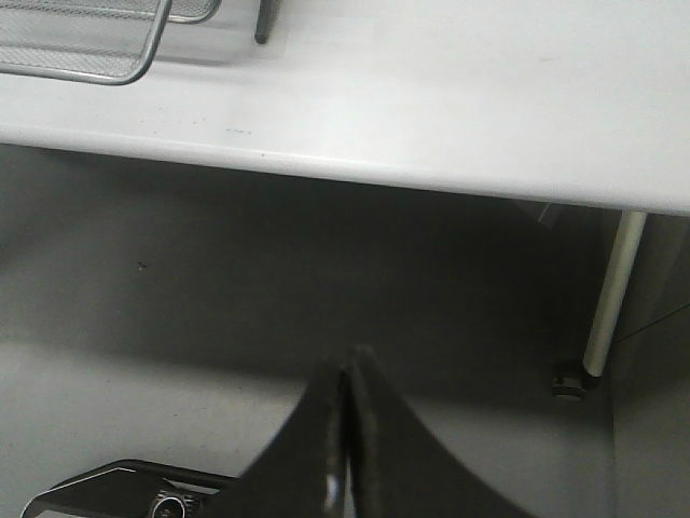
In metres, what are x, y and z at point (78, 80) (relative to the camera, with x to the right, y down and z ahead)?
(-0.160, -0.101, 0.325)

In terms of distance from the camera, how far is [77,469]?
101.6 centimetres

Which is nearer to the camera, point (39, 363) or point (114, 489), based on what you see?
point (114, 489)

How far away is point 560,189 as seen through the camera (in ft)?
1.323

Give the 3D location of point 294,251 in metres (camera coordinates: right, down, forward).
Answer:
(-0.104, 0.012, 1.179)

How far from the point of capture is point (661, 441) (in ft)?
2.495

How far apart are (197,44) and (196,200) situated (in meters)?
0.802

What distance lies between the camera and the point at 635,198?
0.400 m

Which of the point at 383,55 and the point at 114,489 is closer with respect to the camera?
the point at 383,55

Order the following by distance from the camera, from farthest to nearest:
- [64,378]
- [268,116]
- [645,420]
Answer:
[64,378] > [645,420] > [268,116]

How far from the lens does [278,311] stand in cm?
113.0

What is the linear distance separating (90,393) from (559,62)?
103.4 cm

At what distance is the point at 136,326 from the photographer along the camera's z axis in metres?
1.130

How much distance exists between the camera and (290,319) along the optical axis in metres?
1.122

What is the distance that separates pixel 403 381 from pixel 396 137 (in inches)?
29.00

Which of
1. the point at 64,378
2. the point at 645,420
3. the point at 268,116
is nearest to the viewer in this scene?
the point at 268,116

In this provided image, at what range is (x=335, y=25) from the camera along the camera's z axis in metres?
0.470

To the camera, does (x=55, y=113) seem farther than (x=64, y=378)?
No

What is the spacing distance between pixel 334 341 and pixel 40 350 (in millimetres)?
614

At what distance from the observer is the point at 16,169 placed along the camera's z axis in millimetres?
1287

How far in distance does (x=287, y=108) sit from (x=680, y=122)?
0.312 metres

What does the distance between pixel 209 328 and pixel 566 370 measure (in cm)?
72.6

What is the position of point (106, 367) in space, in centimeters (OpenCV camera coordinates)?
(-48.3, 24.8, 109.7)
